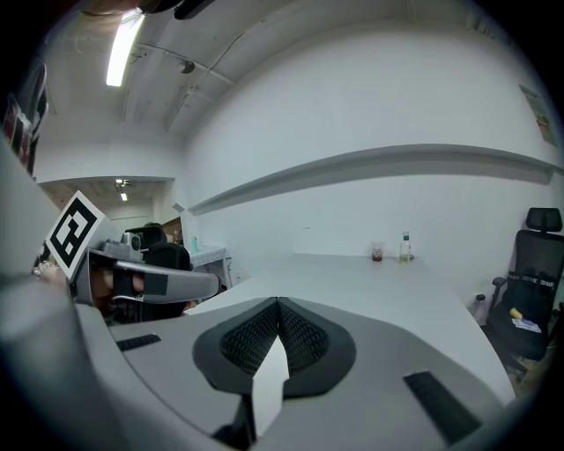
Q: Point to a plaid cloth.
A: I can't see the plaid cloth here.
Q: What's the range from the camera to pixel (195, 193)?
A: approx. 1.94m
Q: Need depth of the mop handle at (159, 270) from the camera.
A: I can't see the mop handle here.
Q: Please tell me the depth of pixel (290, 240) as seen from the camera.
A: approx. 1.24m
